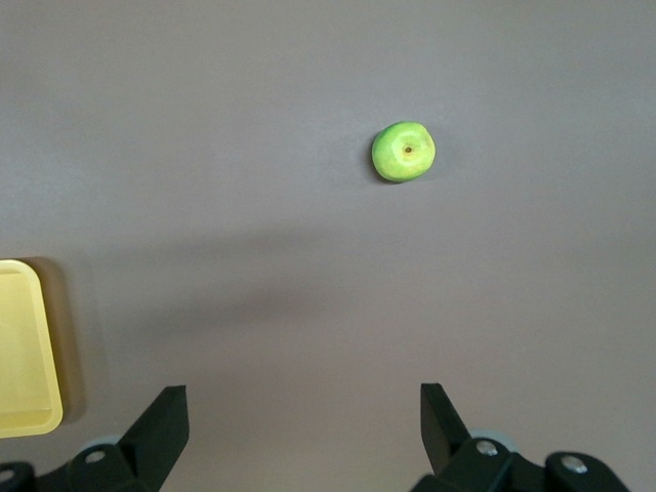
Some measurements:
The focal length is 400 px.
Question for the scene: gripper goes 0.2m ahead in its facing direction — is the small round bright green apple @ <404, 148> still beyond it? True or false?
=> true
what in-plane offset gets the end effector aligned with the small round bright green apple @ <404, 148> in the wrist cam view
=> 0.110m to the right, then 0.147m up
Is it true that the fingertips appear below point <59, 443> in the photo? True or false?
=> false
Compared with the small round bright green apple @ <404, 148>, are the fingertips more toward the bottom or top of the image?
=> bottom
